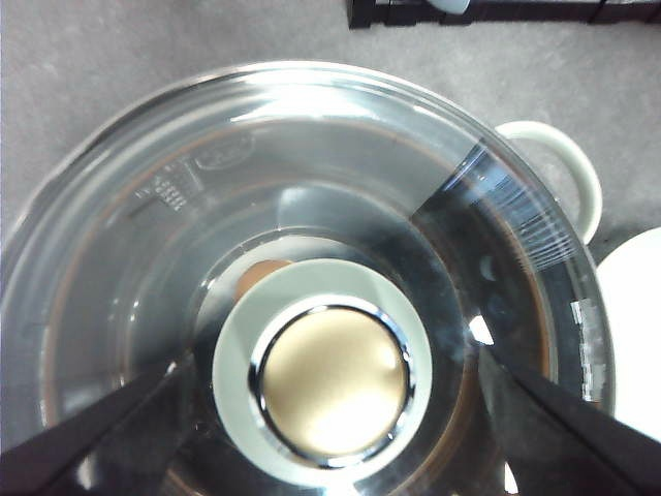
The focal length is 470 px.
Q1. camera to pixel (375, 202) distance pls
Answer in a sentence.
A1. In camera coordinates, pixel (375, 202) has a depth of 271 mm.

Q2. Pixel (297, 452) — depth? Answer in a sentence.
A2. The z-distance from the camera to pixel (297, 452) is 125 mm.

Q3. depth from camera for pixel (381, 251)
Answer in a sentence.
A3. Pixel (381, 251) appears at a camera distance of 288 mm.

